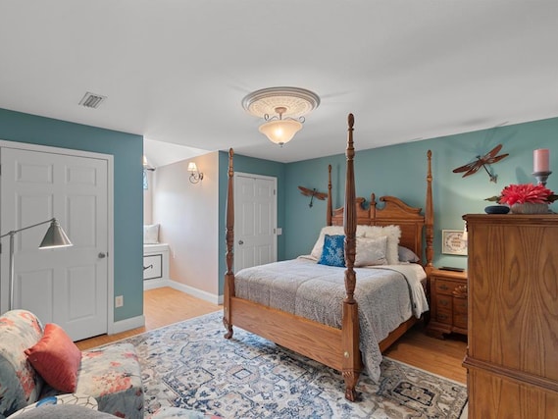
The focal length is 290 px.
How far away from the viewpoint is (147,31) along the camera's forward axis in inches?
60.2

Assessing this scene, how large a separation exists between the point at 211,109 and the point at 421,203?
2.90 m

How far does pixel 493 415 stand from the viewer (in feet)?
4.08

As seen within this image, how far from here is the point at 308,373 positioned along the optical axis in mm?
2512

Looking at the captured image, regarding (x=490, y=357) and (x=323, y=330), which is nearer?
(x=490, y=357)

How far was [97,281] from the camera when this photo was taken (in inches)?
124

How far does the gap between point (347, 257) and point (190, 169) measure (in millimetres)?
3279

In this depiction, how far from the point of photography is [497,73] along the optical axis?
2070mm

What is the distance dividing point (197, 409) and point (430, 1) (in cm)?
272

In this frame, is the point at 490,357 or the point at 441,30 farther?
the point at 441,30

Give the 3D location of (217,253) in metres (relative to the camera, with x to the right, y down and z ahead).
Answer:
(-0.94, 0.67, 4.38)

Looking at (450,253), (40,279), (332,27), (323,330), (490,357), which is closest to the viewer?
(490,357)

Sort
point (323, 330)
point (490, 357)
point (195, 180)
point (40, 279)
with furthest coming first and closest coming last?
point (195, 180), point (40, 279), point (323, 330), point (490, 357)

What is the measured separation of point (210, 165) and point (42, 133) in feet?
7.07

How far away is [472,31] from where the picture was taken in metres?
1.60

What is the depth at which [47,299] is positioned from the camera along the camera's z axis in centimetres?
282

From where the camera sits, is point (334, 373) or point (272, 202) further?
point (272, 202)

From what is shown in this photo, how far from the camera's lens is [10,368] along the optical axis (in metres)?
1.25

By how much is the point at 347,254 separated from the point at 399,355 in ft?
4.47

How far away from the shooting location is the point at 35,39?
1573 mm

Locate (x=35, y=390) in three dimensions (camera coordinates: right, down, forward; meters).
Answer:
(-1.22, 0.90, 1.41)

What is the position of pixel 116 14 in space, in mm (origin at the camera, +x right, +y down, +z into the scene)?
(-794, -950, 1389)

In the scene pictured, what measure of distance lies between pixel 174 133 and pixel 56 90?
1334 millimetres
